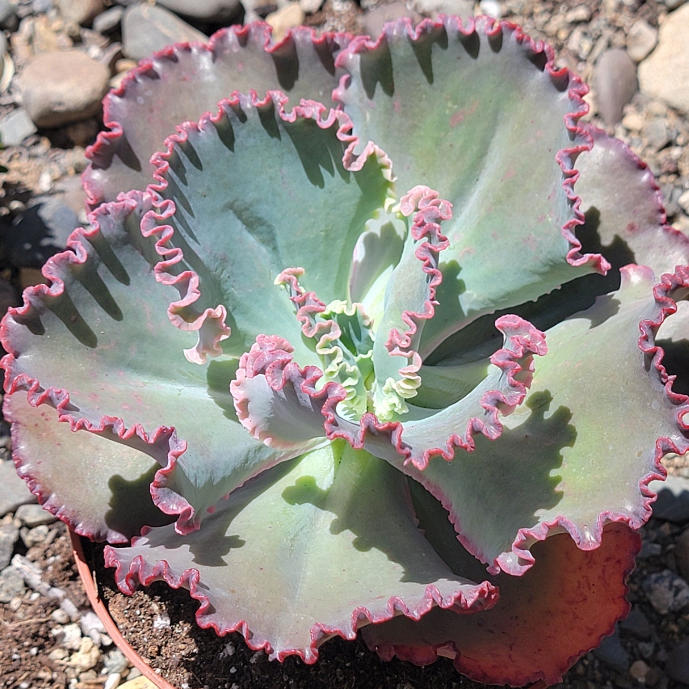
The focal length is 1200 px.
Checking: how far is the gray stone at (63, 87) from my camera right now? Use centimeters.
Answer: 62.8 centimeters
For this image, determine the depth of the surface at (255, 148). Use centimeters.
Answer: 43.0 centimeters
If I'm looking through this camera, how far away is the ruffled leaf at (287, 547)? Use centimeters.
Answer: 40.9 centimeters
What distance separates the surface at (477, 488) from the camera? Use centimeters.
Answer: 40.2 centimeters
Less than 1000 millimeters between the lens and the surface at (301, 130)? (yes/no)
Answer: yes
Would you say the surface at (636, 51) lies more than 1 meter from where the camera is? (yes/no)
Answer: no
